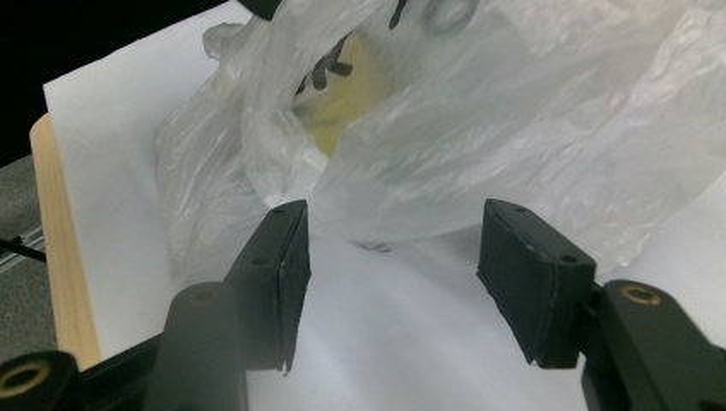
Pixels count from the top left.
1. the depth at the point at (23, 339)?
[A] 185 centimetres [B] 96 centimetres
B
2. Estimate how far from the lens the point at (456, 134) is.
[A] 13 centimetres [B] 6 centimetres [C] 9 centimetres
A
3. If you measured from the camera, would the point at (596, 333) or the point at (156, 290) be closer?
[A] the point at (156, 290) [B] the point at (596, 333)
B
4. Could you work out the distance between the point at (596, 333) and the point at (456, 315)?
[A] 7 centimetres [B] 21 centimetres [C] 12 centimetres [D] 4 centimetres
C
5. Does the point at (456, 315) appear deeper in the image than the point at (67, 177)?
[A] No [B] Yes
A
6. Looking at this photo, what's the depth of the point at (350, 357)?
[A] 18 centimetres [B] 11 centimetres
A
